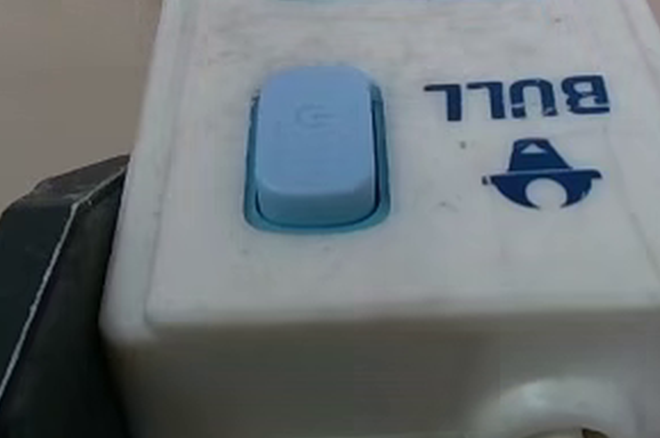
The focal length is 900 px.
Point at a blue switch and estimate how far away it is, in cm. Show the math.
Location: (311, 144)
Endpoints: (250, 148), (382, 148)
Span in pixels = 382 - 250 = 132 px
Actual span ~ 1.1 cm
Depth = focal length * actual span / span in pixels = 900 * 1.1 / 132 = 7.5 cm
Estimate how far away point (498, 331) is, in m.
0.071
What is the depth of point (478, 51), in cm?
9.2
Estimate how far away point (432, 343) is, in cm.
7.1
